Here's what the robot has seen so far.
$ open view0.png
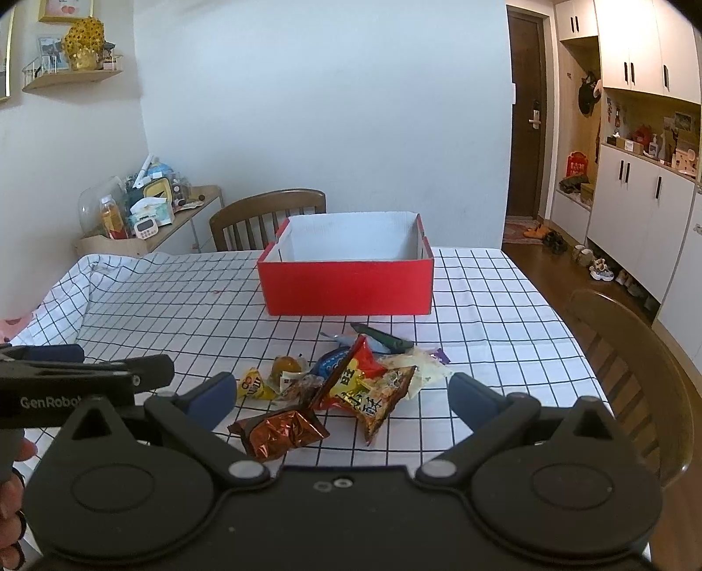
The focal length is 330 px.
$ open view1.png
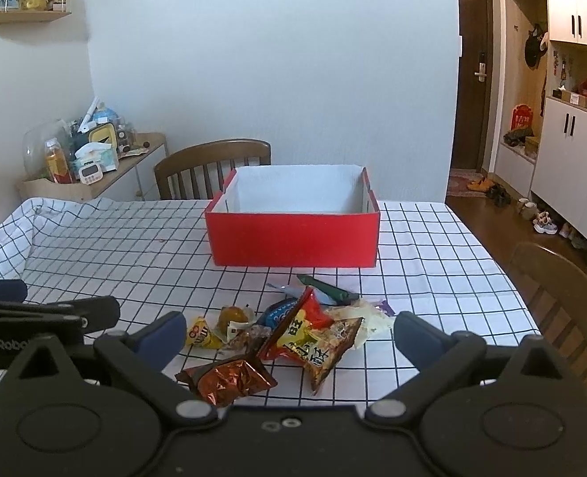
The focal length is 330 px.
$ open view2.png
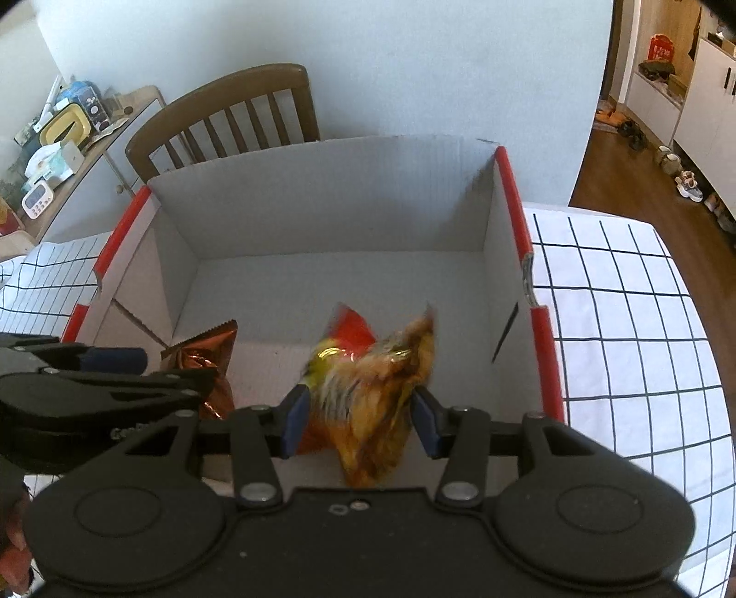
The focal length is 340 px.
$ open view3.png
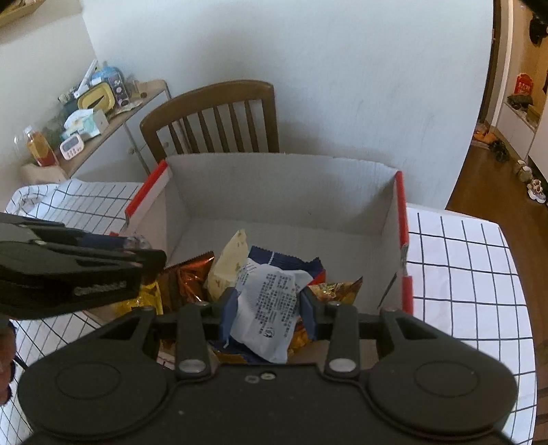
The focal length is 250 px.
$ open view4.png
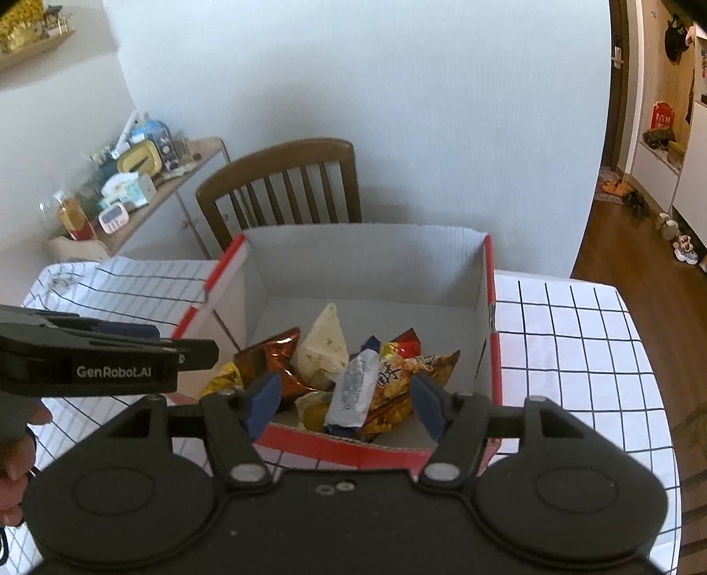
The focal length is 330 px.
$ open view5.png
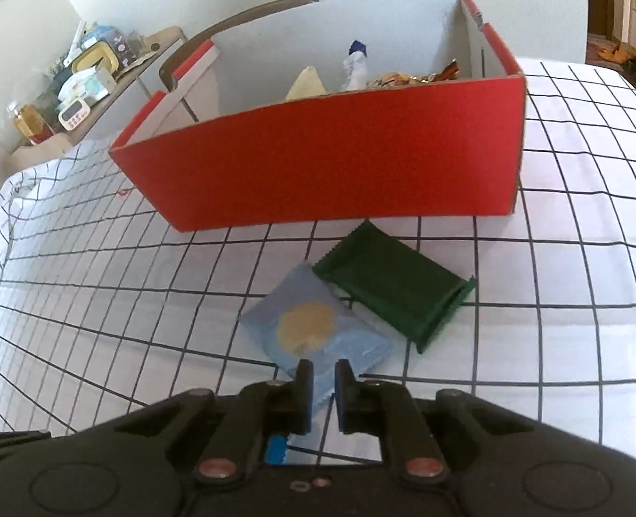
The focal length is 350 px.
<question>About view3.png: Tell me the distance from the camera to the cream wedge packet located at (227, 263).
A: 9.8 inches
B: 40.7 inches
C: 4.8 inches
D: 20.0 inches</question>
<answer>A: 9.8 inches</answer>
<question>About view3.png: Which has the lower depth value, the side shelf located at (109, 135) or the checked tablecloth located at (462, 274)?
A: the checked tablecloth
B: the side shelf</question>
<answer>A: the checked tablecloth</answer>
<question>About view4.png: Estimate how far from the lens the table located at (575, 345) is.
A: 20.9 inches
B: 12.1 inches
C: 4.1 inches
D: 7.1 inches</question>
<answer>B: 12.1 inches</answer>
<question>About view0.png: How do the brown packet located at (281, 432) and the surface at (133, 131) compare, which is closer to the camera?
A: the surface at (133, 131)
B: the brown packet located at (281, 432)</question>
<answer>B: the brown packet located at (281, 432)</answer>
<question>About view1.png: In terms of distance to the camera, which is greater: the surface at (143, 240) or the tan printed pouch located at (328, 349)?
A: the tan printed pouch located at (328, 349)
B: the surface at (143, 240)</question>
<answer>B: the surface at (143, 240)</answer>
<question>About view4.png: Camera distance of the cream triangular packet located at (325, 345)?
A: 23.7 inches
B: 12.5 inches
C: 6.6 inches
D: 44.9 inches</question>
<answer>B: 12.5 inches</answer>
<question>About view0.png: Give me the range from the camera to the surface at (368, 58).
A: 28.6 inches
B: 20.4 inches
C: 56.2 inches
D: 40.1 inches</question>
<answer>D: 40.1 inches</answer>
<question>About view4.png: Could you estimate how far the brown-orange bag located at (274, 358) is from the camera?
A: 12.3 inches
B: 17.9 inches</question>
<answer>A: 12.3 inches</answer>
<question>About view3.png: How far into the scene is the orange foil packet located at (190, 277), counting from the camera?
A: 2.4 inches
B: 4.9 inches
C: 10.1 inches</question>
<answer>C: 10.1 inches</answer>
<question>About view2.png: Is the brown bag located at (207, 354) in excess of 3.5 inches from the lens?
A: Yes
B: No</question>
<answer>A: Yes</answer>
